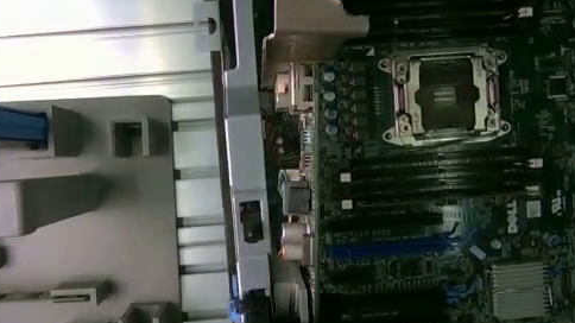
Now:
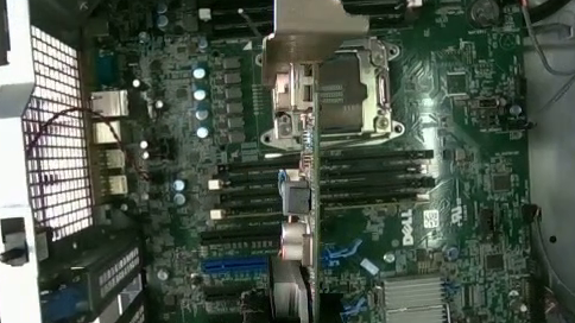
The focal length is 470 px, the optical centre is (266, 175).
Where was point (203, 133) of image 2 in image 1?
[334, 131]
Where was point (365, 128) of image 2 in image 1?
[477, 127]
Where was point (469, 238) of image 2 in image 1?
[568, 226]
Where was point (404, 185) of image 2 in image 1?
[510, 179]
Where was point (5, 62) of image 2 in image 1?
[233, 66]
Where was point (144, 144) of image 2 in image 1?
[280, 140]
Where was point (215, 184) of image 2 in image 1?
[347, 177]
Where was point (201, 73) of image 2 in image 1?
[331, 76]
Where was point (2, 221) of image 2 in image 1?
[241, 204]
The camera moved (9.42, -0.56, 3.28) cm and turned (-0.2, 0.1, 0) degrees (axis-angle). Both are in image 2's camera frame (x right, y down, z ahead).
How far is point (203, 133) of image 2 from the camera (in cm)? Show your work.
Match in image 1: (334, 131)
Lens distortion: small
With the camera's turn undone = (334, 131) rotated by (0.2, -0.1, 0) degrees = (333, 129)
Disparity in x = 333 − 203 = 130 px
Pixels from centre = 333 − 266 = 67 px
Depth = (focal length × move right − pixels from centre × move ahead) ÷ disparity = (470 × 9.42 − 67 × 3.28) ÷ 130 = (4427.4 − 219.76) ÷ 130 = 4207.64 ÷ 130 = 32.4 cm
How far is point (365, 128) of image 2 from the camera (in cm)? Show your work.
Match in image 1: (477, 127)
Lens distortion: small
With the camera's turn undone = (477, 127) rotated by (0.2, -0.1, 0) degrees = (476, 125)
Disparity in x = 476 − 365 = 111 px
Pixels from centre = 476 − 266 = 210 px
Depth = (focal length × move right − pixels from centre × move ahead) ÷ disparity = (470 × 9.42 − 210 × 3.28) ÷ 111 = (4427.4 − 688.8) ÷ 111 = 3738.6 ÷ 111 = 33.7 cm
